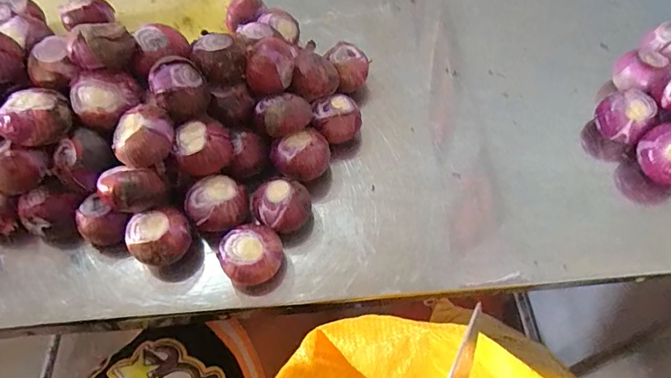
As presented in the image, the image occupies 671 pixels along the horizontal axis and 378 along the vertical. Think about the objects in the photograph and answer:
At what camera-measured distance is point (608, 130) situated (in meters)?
0.46

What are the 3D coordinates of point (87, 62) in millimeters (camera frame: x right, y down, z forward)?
(-219, -112, 406)

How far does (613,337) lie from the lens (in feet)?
2.48

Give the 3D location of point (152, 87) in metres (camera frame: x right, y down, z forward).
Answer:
(-0.159, -0.087, 0.399)

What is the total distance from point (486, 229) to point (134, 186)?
31.3 cm

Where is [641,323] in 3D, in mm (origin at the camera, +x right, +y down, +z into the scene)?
(459, 202, 692)

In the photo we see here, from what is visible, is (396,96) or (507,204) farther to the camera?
(396,96)

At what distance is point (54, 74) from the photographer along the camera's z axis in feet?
1.38

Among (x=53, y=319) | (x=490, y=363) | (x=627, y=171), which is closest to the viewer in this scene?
(x=490, y=363)

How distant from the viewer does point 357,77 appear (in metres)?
0.50

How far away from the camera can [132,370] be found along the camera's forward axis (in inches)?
16.92

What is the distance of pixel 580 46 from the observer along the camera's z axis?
1.803 feet

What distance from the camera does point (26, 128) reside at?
15.06 inches

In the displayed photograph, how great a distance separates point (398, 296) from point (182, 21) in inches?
17.09

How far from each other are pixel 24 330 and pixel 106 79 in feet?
0.76

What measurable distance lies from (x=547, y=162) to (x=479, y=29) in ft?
0.67

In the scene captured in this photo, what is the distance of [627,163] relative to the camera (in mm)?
465

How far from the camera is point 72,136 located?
405mm

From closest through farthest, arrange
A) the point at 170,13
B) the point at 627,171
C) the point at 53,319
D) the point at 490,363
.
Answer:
the point at 490,363 → the point at 53,319 → the point at 627,171 → the point at 170,13

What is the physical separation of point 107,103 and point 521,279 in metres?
0.39

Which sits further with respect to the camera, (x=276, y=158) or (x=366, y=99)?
(x=366, y=99)

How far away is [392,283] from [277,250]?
10.5 centimetres
